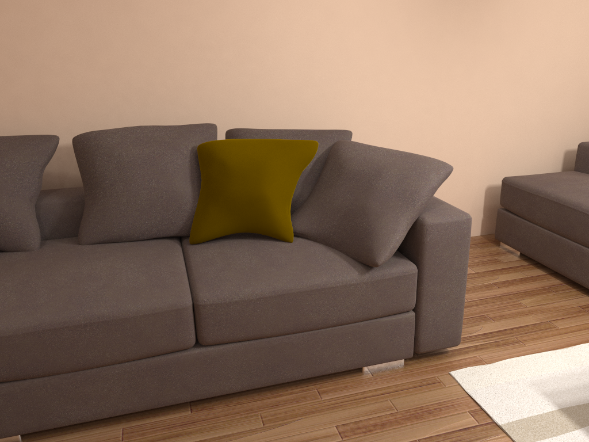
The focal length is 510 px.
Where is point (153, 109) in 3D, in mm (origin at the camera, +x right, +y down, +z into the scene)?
(-878, -698, 3183)

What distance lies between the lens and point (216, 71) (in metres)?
3.22

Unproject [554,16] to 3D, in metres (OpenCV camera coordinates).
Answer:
(1.91, -1.50, 3.74)

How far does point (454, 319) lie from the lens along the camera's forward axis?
2.48m

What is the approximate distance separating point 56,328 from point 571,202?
2.95 metres

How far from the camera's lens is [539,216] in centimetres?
344

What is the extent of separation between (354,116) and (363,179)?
1.23 m

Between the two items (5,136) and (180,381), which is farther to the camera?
(5,136)

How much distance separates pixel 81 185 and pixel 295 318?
1784 millimetres

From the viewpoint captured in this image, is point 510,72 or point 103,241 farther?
point 510,72

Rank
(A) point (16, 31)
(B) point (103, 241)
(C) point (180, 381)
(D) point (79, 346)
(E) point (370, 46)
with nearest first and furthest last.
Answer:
(D) point (79, 346), (C) point (180, 381), (B) point (103, 241), (A) point (16, 31), (E) point (370, 46)

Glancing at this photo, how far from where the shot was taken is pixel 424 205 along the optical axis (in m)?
2.31

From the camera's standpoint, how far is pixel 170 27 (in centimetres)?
307

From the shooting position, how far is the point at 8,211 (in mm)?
2569

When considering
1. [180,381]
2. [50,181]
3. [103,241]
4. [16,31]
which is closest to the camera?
[180,381]

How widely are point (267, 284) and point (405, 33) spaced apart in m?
2.21

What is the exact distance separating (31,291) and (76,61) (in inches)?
59.9

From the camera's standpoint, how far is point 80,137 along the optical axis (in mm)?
2707

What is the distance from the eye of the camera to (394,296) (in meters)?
2.33

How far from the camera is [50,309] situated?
1982mm

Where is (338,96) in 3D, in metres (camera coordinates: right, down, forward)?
(0.30, -0.85, 3.48)

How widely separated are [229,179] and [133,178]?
0.51m

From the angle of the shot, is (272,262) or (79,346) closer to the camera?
(79,346)
